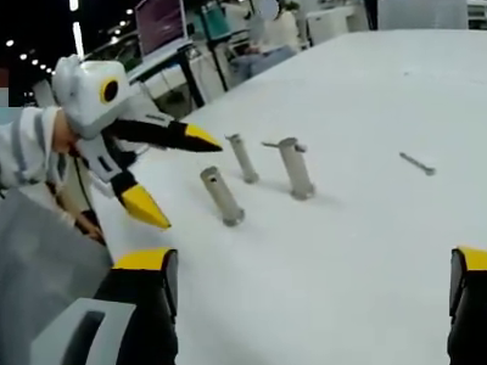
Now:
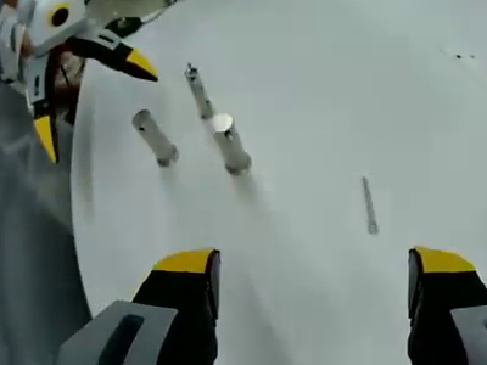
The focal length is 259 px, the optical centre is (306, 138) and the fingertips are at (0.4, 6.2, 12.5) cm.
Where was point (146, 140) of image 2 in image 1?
[215, 196]
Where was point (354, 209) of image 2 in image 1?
[409, 170]
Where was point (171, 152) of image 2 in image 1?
[237, 212]
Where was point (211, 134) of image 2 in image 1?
[265, 186]
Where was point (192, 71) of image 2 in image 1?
[234, 137]
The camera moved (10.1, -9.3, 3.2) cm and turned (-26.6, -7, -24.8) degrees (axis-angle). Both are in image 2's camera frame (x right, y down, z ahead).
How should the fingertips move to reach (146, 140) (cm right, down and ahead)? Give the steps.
Same point in image 1: (215, 196)
Lens distortion: too large to triangulate
Estimated depth ≈ 20.7 cm
Right of the camera ≈ -14.8 cm
Down from the camera ≈ 0.2 cm
Offset = (right, down, depth) − fingertips = (-14.8, 0.2, 20.7) − (0.4, 6.2, 12.5) = (-15.2, -6.0, 8.2) cm
Between the fingers? no
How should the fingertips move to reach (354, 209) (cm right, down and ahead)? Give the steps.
Same point in image 1: (409, 170)
Lens distortion: small
Without the rotation = (409, 170) rotated by (26.6, 7, 24.8) degrees = (450, 100)
Shift in y = 100 − 209 = -109 px
Pixels from centre = 100 − 138 = -38 px
Depth = (focal length × move down − pixels from centre × move ahead) ÷ shift = (259 × (-9.3) − (-38) × 3.2) ÷ (-109) = (-2408.7 − (-121.6)) ÷ (-109) = -2287.1 ÷ (-109) = 21.0 cm
Right of the camera ≈ 4.1 cm
Down from the camera ≈ 6.1 cm
Offset = (right, down, depth) − fingertips = (4.1, 6.1, 21.0) − (0.4, 6.2, 12.5) = (3.7, -0.1, 8.5) cm
Between the fingers? no
